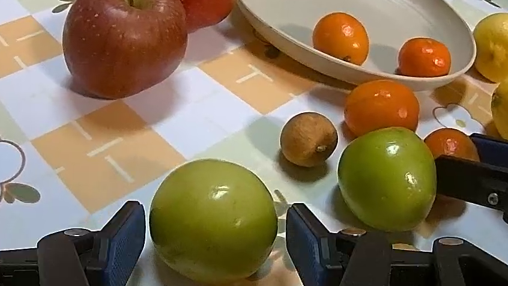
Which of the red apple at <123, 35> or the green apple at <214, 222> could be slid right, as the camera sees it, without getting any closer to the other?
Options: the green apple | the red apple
the green apple
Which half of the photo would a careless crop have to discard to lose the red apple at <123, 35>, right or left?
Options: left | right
left
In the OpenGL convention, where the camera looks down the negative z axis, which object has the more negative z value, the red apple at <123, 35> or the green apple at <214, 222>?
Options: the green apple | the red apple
the red apple
